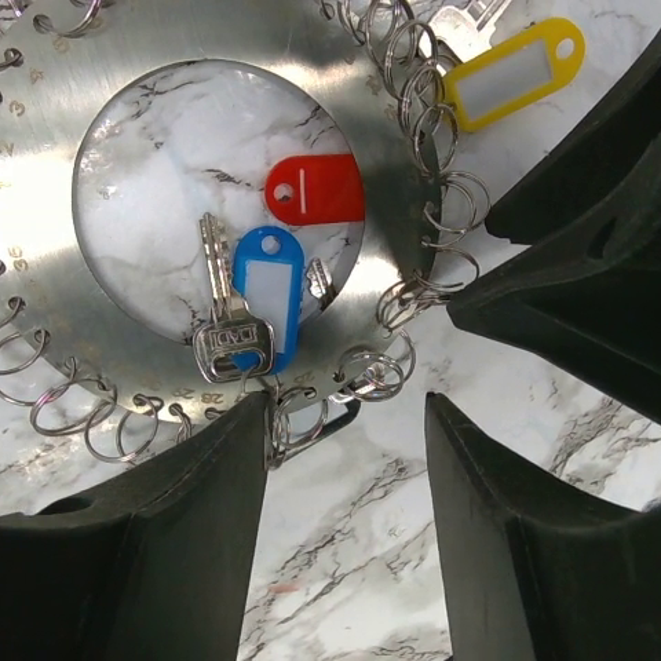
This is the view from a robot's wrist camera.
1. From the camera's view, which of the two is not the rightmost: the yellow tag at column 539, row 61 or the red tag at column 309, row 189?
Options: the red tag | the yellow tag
the red tag
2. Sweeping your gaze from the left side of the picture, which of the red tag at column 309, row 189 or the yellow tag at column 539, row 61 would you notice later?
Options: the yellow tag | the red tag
the yellow tag
